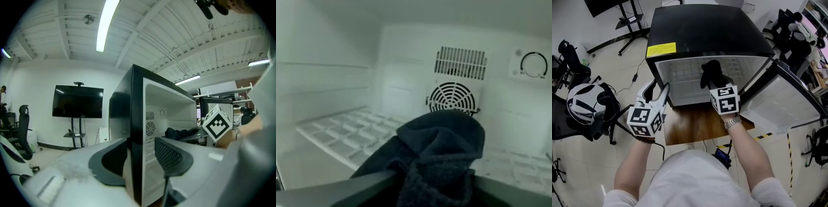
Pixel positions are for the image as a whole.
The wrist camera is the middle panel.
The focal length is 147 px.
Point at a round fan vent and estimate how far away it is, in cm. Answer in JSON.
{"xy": [454, 101], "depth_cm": 24.5}
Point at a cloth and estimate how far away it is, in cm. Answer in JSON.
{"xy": [438, 164], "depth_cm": 9.6}
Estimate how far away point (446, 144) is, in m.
0.103
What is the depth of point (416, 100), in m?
0.284
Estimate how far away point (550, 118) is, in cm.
19.9
